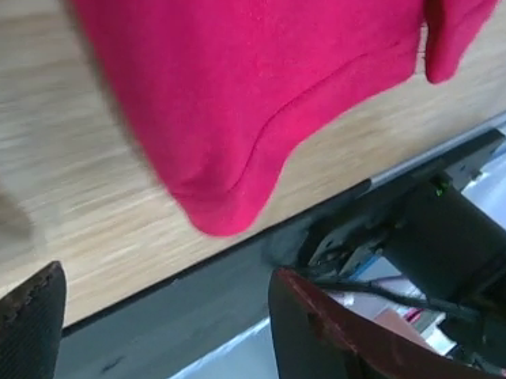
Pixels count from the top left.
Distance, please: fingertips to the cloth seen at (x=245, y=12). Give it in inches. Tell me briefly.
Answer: The gap from the gripper tips to the cloth seen at (x=245, y=12) is around 2.8 in.
